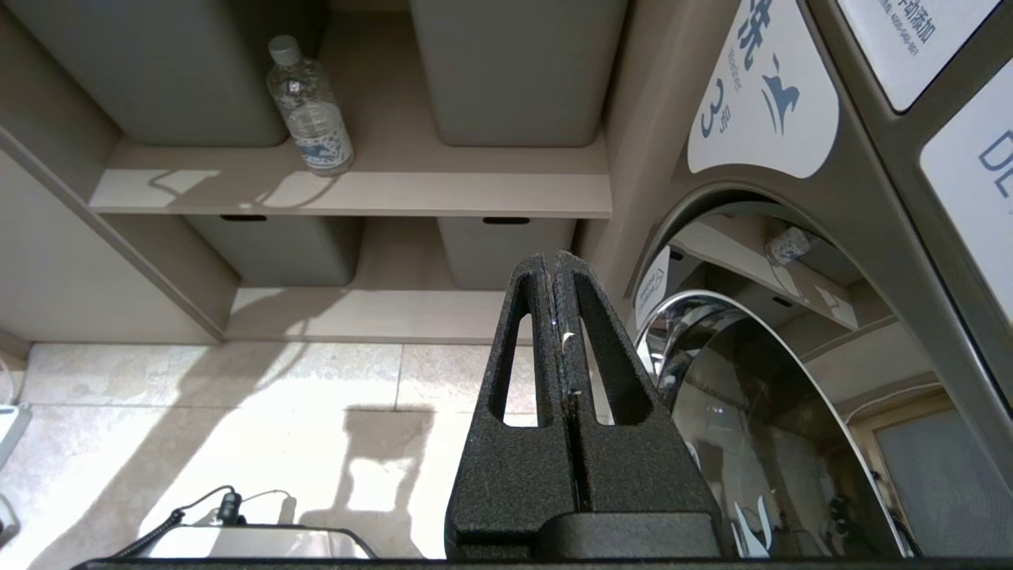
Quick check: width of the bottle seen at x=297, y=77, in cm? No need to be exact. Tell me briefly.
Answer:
7 cm
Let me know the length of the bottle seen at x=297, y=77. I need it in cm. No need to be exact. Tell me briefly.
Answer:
Looks like 19 cm.
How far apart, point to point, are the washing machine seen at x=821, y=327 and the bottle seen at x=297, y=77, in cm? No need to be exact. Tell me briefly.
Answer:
approx 60 cm
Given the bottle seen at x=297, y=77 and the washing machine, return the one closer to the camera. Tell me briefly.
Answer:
Pretty sure it's the washing machine.
